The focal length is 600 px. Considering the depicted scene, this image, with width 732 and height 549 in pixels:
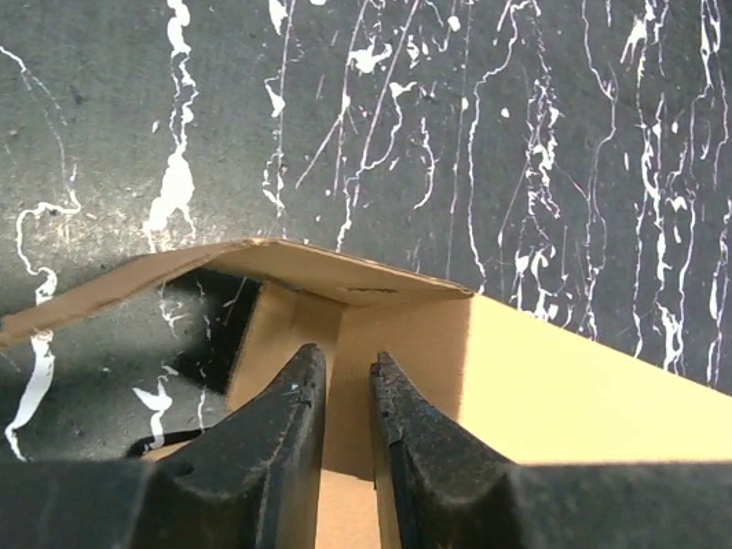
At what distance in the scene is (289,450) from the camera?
86 millimetres

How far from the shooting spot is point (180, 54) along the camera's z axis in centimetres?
20.3

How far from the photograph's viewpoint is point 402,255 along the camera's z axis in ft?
0.840

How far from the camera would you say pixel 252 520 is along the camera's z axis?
0.185 ft

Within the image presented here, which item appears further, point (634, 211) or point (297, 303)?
point (634, 211)

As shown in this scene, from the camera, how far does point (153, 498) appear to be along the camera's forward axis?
0.123 feet

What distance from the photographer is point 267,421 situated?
3.73 inches

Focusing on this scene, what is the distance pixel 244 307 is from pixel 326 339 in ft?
0.118

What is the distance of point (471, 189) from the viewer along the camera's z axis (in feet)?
0.915

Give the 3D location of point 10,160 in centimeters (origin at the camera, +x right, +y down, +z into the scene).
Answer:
(-10.5, -3.4, 17.3)

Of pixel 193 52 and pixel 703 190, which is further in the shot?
pixel 703 190

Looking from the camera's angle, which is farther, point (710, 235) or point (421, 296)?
point (710, 235)

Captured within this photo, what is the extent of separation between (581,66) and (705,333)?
7.97 inches

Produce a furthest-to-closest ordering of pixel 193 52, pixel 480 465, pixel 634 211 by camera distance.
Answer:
pixel 634 211 → pixel 193 52 → pixel 480 465

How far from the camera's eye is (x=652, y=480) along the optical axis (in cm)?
3.3

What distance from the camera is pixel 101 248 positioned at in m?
0.187

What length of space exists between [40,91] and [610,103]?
29.0cm

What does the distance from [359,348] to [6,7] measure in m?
0.144

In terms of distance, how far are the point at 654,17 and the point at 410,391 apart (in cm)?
35.3

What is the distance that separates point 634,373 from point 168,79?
0.179 metres

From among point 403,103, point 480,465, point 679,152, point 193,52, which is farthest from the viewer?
point 679,152

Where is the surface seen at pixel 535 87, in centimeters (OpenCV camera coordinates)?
(8.6, -9.5, 30.5)

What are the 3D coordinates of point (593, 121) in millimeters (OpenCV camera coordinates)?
(126, -84, 332)
